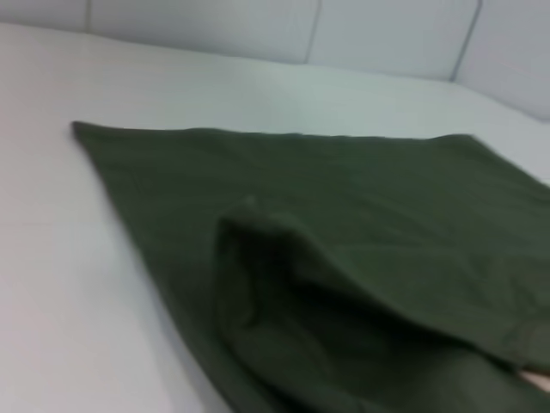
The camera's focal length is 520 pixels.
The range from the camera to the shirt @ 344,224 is 0.418 m.
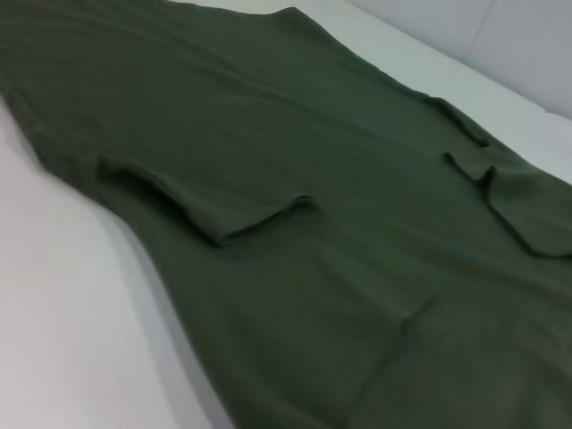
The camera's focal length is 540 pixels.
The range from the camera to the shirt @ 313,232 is 0.338 m.
